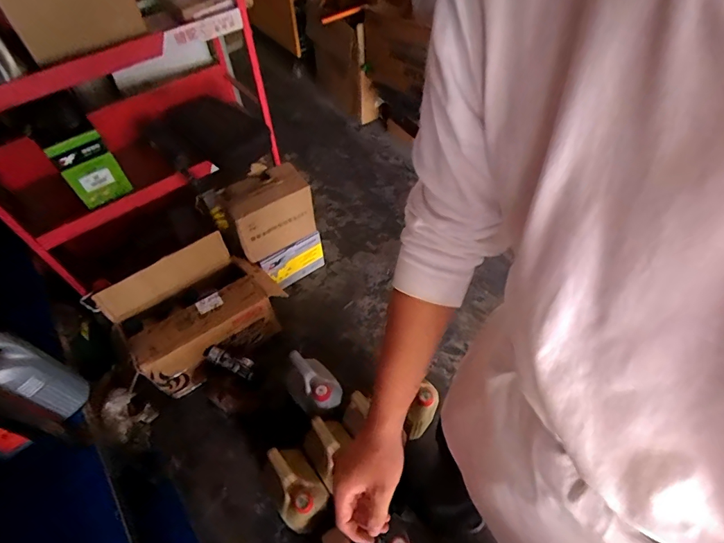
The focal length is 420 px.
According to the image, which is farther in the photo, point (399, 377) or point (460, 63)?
point (399, 377)

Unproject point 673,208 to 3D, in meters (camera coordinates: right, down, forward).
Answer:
(0.139, -0.028, 0.187)

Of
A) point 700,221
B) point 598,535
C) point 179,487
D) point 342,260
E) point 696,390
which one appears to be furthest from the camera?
point 342,260

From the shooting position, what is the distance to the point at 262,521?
1.227 m

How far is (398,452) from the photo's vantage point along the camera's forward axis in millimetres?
477

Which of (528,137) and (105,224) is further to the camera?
(105,224)

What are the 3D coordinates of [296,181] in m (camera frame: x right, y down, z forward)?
(-0.223, -0.306, 1.424)

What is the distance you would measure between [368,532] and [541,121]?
1.529 ft

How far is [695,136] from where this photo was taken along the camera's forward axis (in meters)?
0.168

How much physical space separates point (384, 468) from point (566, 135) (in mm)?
393

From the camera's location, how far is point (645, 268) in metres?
0.209

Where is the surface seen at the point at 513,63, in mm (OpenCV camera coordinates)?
(87, -119, 239)

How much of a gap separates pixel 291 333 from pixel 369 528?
1.162 m

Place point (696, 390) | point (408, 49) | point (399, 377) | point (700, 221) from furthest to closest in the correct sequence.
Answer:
point (408, 49)
point (399, 377)
point (696, 390)
point (700, 221)

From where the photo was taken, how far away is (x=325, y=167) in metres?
2.117

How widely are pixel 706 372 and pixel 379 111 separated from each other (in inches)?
90.01

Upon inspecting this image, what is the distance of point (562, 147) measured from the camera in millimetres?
219

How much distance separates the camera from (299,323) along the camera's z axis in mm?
1623

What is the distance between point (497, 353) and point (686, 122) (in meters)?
0.276

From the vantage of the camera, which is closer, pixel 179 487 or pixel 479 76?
pixel 479 76

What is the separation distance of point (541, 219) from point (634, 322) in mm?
76

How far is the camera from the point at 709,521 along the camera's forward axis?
249 mm

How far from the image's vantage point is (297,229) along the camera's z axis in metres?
1.521
